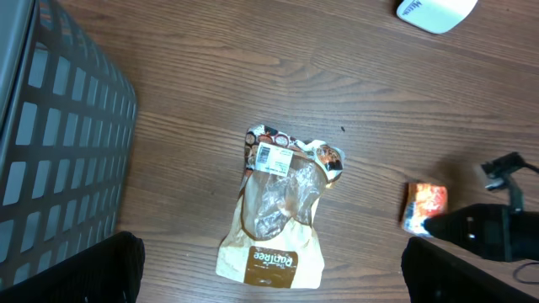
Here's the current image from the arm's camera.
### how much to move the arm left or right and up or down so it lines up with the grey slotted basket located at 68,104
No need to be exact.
Left: 0.15 m; up: 0.01 m

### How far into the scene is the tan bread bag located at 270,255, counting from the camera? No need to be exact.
0.37 m

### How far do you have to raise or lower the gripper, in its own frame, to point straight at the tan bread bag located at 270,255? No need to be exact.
Down: 0.22 m

